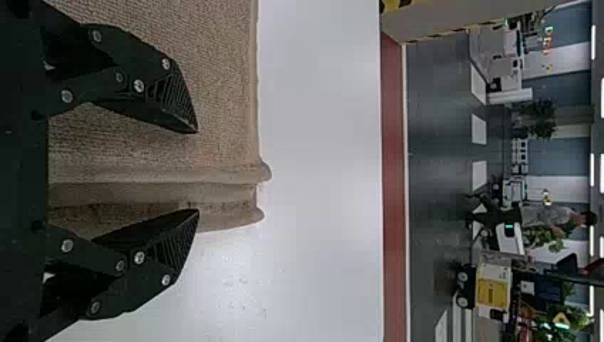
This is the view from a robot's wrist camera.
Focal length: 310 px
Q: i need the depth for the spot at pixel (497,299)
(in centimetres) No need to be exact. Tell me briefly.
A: The z-distance from the camera to the spot at pixel (497,299) is 423 cm.
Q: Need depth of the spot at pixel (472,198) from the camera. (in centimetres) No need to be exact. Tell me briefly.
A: From the lens, the spot at pixel (472,198) is about 580 cm away.
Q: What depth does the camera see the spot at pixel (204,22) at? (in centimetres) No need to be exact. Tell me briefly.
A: The estimated depth of the spot at pixel (204,22) from the camera is 23 cm.
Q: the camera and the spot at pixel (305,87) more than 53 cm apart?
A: no
